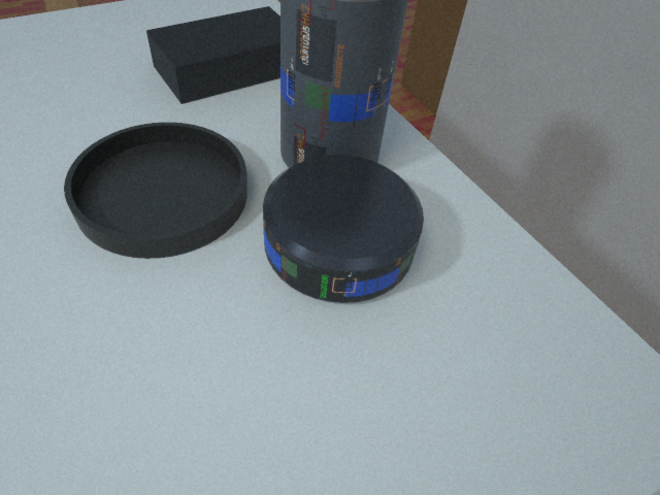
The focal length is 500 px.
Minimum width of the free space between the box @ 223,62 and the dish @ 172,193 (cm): 4.4
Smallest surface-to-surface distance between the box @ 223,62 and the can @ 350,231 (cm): 12.7
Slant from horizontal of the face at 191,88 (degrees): 90
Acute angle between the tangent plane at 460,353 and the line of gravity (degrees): 90
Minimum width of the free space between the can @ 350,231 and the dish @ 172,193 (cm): 1.9
